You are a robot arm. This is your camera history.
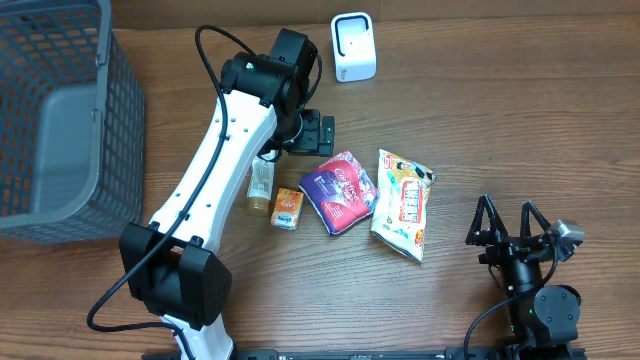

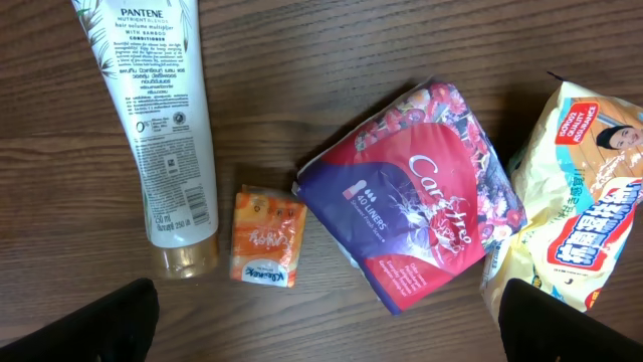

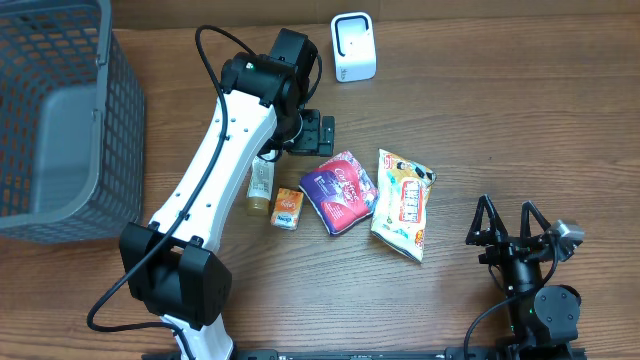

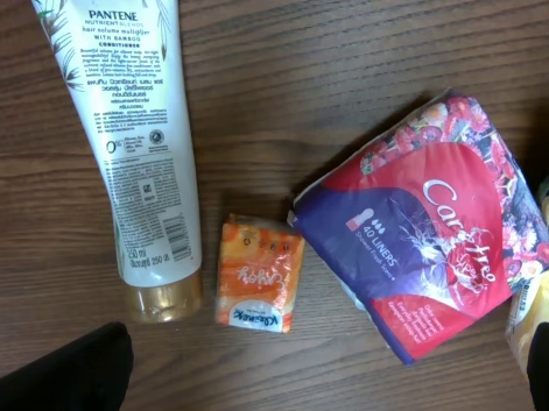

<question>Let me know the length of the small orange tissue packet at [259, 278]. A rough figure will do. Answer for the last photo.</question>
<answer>76 mm</answer>
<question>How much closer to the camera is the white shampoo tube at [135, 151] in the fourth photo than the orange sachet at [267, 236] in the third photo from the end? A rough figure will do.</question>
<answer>40 mm</answer>
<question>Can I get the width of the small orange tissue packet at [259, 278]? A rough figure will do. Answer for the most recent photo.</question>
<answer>52 mm</answer>
